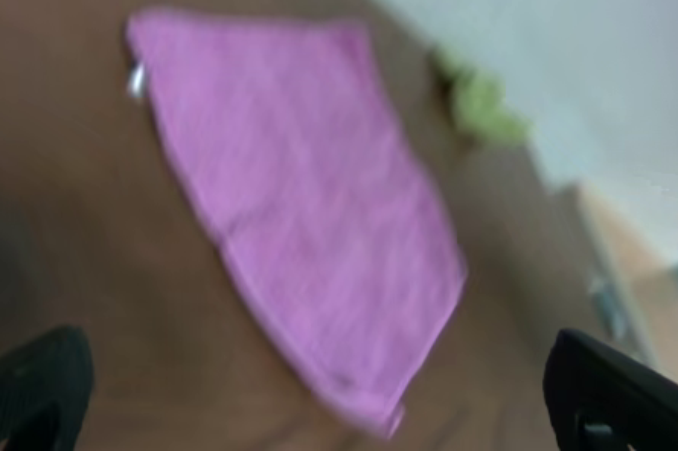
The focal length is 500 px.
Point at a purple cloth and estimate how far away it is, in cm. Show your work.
Location: (316, 201)
Endpoints: (234, 18), (400, 398)
Apparent size = √((400 - 234)² + (398 - 18)²) = 415 px
Real size ≈ 30.6 cm
Distance from the camera = focal length × real size / apparent size = 500 × 30.6 / 415 = 36.9 cm
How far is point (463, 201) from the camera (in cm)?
61.0
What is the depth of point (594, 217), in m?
1.278
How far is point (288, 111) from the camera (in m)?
0.389
